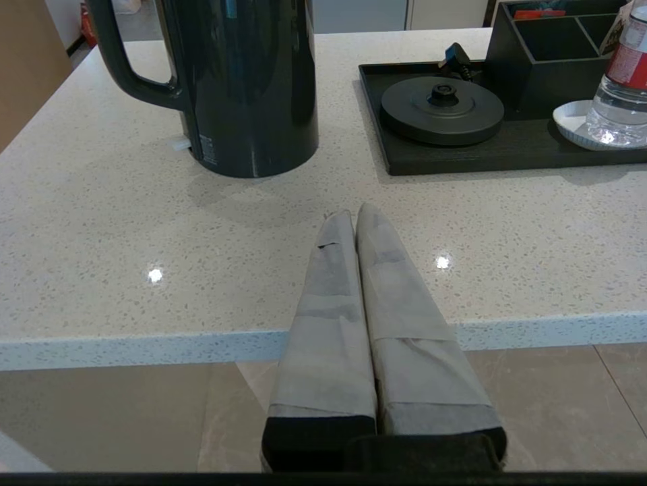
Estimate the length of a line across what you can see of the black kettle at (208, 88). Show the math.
Actual span: about 16.7 cm
Opposite edges: (121, 88), (315, 88)
Apparent span = 315 - 121 = 194 px
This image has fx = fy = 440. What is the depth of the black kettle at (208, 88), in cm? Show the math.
Depth = focal length * actual span / apparent span = 440 * 16.7 / 194 = 37.9 cm
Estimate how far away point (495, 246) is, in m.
0.371
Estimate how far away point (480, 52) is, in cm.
66.7
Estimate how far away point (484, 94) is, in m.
0.512
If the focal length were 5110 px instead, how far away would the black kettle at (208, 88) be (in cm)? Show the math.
Depth = focal length * actual span / apparent span = 5110 * 16.7 / 194 = 439.9 cm
